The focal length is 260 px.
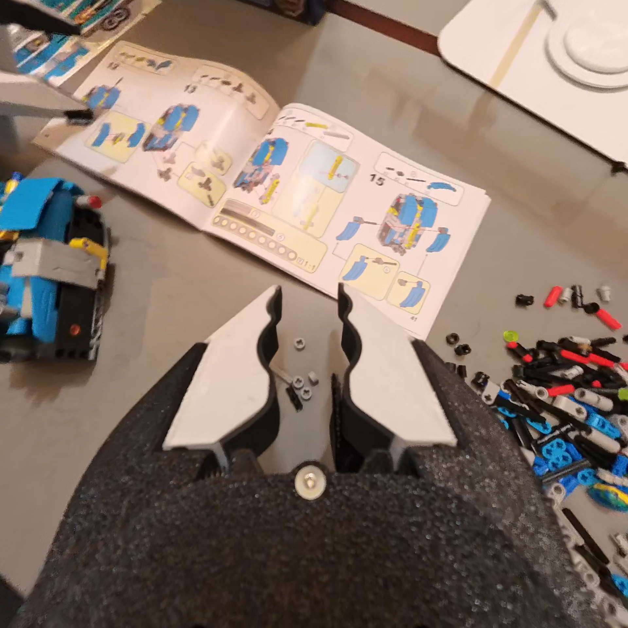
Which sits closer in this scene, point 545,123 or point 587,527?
point 587,527

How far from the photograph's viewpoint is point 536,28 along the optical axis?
0.229 metres

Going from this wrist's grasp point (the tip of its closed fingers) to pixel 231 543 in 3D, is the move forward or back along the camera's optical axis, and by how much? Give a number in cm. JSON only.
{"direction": "back", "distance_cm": 10.9}

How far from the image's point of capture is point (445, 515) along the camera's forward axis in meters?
0.047

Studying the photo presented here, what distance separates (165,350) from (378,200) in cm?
19.4

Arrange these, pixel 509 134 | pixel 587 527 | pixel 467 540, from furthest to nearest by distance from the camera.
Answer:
pixel 509 134, pixel 587 527, pixel 467 540

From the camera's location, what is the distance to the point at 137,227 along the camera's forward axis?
211 millimetres

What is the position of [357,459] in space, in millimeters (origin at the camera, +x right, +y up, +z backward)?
(28, -94, -170)

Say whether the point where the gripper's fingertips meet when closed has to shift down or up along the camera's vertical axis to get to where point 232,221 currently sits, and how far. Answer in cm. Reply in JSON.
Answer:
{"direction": "up", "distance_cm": 5.4}

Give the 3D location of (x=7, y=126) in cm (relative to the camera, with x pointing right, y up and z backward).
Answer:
(-20.0, 12.3, -17.2)

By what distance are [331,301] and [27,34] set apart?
399mm

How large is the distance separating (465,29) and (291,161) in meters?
0.205

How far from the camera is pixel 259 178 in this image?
0.659ft

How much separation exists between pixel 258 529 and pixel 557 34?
0.389 m

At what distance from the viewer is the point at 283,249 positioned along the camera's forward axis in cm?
19.2

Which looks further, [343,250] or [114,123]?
[114,123]

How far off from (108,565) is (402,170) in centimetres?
24.7

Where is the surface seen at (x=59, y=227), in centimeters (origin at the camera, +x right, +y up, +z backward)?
(-16.2, 5.5, -16.8)

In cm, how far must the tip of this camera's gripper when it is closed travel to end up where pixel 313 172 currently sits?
10.5

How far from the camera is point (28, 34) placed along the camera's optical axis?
257 millimetres

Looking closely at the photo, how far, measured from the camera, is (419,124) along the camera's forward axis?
220 millimetres

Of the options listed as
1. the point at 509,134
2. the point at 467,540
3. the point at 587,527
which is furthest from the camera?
the point at 509,134

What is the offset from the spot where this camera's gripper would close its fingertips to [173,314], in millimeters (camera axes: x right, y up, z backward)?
(-103, -15, -43)

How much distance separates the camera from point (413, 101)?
0.225 meters

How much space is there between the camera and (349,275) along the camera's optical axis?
0.193 metres
